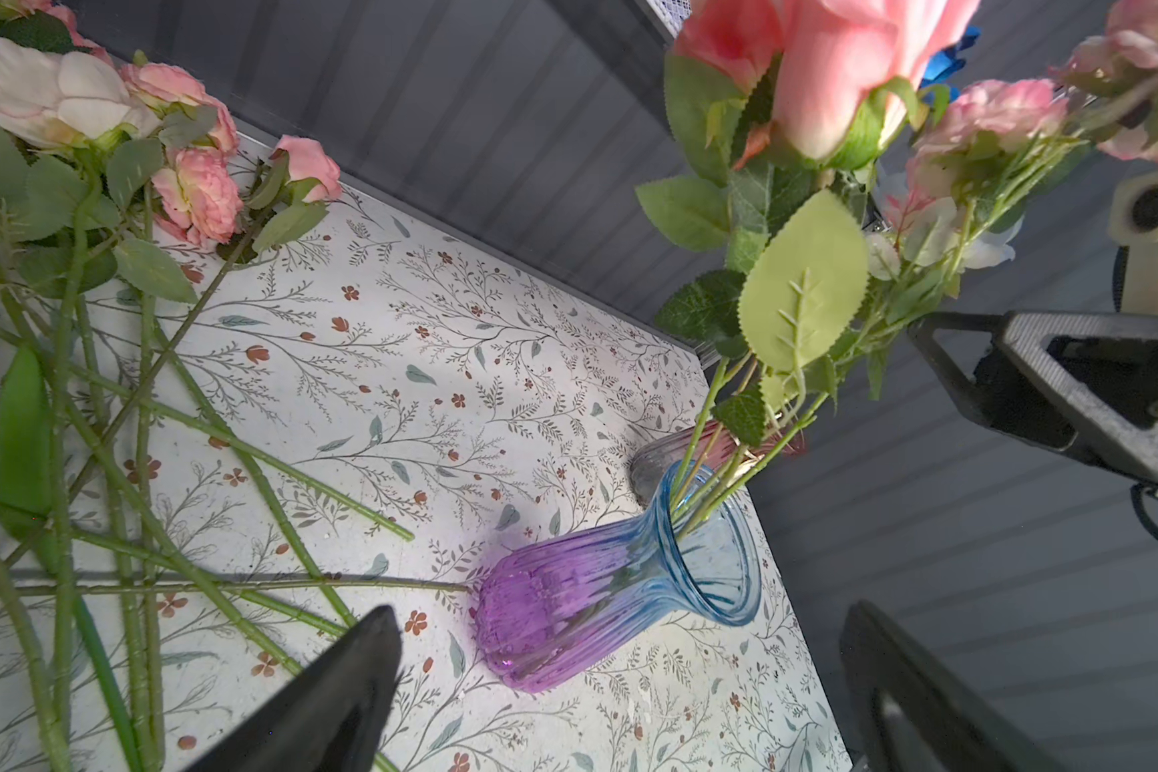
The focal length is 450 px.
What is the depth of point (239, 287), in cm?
36.9
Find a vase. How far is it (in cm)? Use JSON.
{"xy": [577, 592], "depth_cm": 31.6}
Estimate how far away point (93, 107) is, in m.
0.284
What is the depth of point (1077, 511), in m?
0.609
